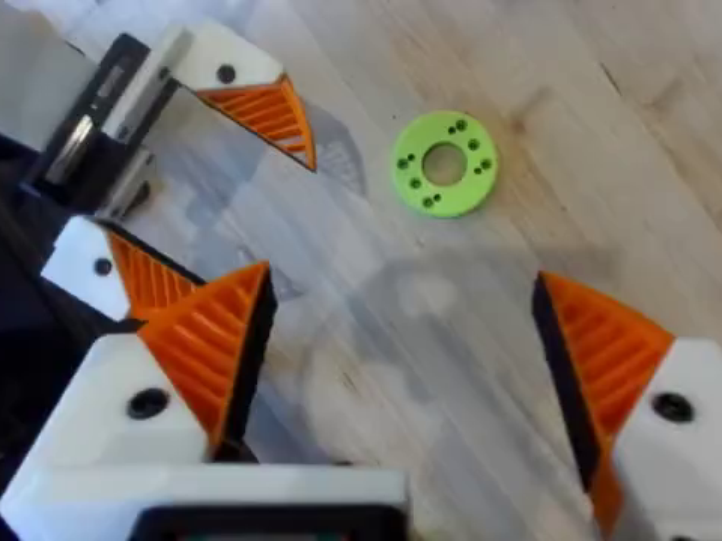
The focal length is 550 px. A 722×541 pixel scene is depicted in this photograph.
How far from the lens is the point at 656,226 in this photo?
45.1cm

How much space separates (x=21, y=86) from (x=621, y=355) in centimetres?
29.4

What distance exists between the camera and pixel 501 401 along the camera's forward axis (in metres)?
0.48

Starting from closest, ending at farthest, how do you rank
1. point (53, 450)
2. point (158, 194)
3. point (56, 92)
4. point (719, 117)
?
point (53, 450) < point (56, 92) < point (719, 117) < point (158, 194)

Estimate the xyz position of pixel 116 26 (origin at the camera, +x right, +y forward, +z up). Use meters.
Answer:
(-0.216, 0.499, 0.217)

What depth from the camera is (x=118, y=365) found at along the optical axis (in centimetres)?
18.1

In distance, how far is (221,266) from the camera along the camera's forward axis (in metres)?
0.51

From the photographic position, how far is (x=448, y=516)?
49.8 centimetres

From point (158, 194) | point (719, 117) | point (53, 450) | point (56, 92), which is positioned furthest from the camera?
point (158, 194)

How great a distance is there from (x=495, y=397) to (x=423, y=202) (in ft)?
0.61

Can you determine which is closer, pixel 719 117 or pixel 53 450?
pixel 53 450

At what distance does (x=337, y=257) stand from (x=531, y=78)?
0.742 feet

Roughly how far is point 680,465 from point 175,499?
0.382 ft

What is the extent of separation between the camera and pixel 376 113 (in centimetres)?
47.5

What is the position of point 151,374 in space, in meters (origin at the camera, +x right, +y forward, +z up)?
(-0.066, 0.178, -0.033)

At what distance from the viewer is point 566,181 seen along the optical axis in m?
0.46

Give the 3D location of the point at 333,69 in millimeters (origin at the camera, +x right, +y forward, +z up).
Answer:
(-24, 476, 174)

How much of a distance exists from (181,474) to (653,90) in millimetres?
461

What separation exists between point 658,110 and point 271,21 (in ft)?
1.11

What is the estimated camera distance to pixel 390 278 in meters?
0.49

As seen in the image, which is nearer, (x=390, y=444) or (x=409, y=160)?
(x=409, y=160)

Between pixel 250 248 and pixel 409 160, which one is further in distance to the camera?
pixel 250 248

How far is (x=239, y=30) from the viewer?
484 mm
